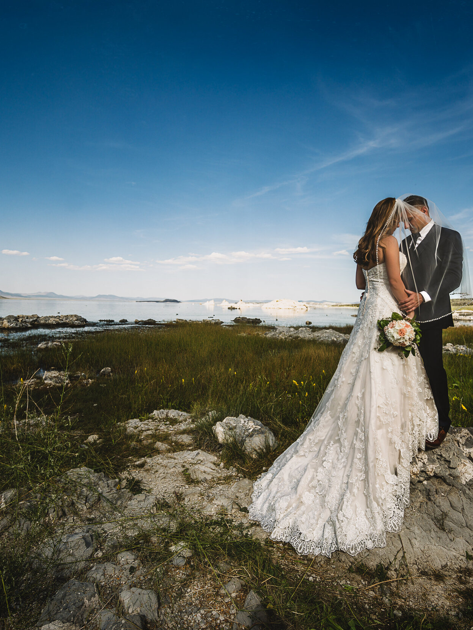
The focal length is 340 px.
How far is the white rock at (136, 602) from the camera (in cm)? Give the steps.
Edge pixels: (122, 604), (158, 604)
Real size ~ 21.8 cm
Apparent size = 158 - 122 = 36 px
Depth = focal length * real size / apparent size = 340 * 21.8 / 36 = 205.9 cm
